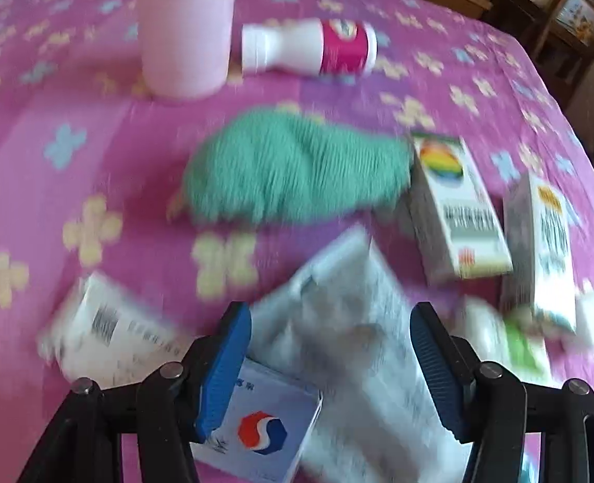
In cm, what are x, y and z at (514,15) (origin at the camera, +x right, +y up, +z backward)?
(93.0, 99.0, -89.2)

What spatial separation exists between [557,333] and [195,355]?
0.666ft

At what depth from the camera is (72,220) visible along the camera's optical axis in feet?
0.511

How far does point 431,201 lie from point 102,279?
187mm

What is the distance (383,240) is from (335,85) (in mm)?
146

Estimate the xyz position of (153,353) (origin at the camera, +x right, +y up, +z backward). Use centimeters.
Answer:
(-6.7, -5.2, -13.0)

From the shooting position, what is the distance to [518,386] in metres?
0.060

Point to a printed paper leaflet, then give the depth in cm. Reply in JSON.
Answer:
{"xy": [371, 369], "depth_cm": 12.0}

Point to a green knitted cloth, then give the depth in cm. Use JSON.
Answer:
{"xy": [292, 170], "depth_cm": 14.5}

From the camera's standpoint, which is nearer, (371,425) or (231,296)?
(371,425)

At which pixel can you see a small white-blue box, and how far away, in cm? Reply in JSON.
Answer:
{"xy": [266, 431], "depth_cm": 10.7}

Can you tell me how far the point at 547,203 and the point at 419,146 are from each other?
10.9 cm

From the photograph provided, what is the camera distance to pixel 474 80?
31.7 cm

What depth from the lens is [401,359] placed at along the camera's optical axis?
4.92 inches

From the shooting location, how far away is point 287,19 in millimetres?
297

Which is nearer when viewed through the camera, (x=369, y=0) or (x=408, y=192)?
(x=408, y=192)

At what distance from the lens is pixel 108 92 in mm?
205

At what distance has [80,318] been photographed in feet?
0.409

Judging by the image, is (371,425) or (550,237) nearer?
(371,425)

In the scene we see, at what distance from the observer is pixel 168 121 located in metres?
0.199
